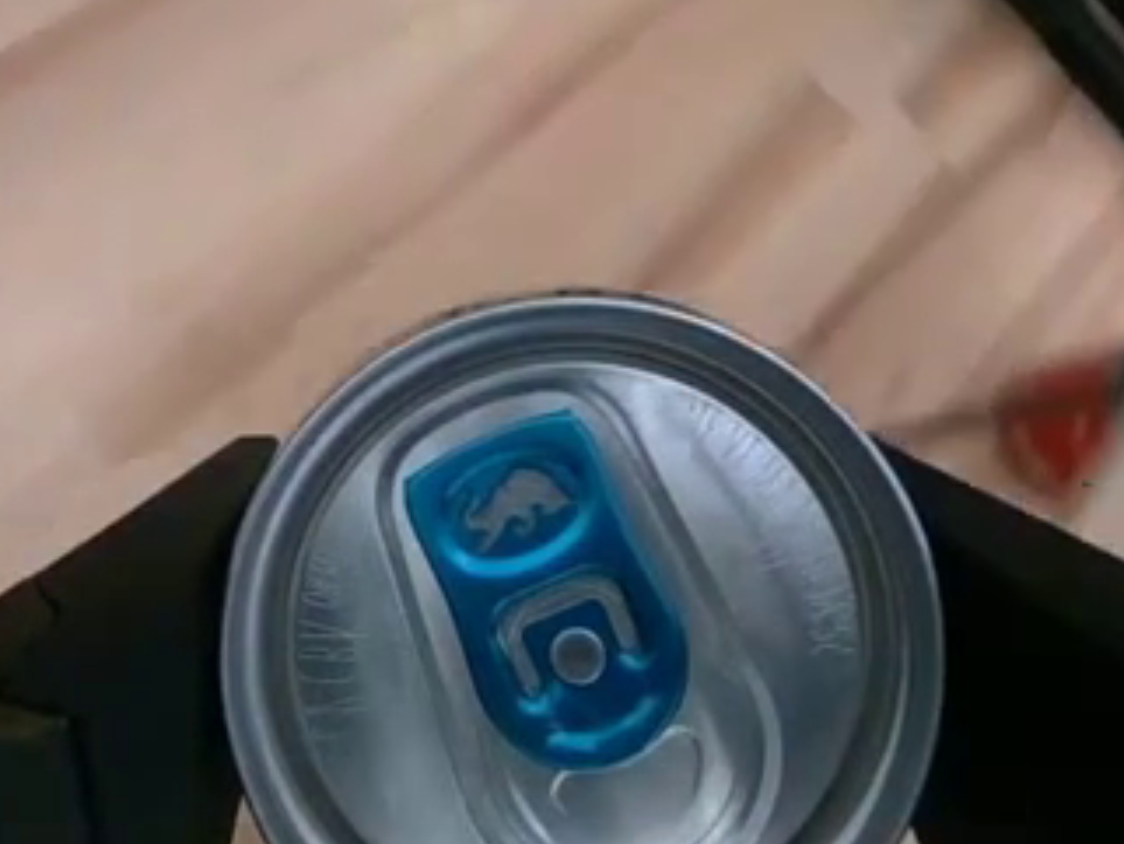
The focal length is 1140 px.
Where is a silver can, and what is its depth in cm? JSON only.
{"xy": [586, 604], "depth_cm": 7.9}
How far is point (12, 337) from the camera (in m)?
0.370
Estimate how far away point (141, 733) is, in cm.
6.7
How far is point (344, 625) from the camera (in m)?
0.080
